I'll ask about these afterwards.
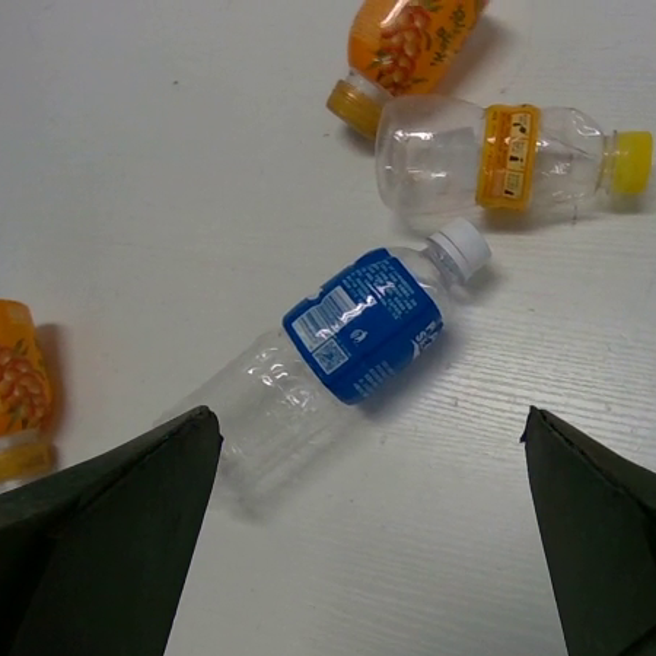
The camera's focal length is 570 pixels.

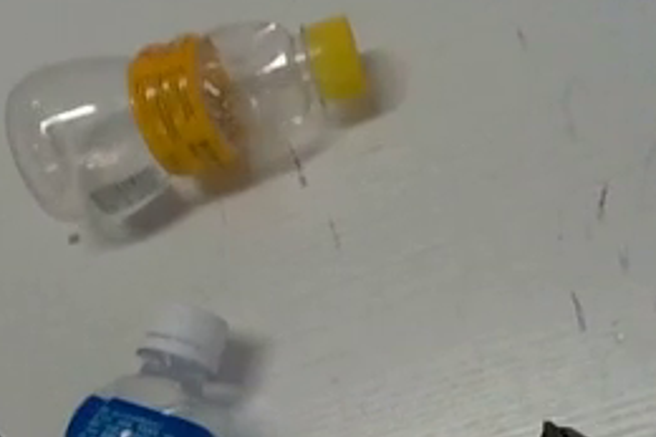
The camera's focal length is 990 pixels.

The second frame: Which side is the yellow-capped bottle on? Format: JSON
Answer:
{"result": "left"}
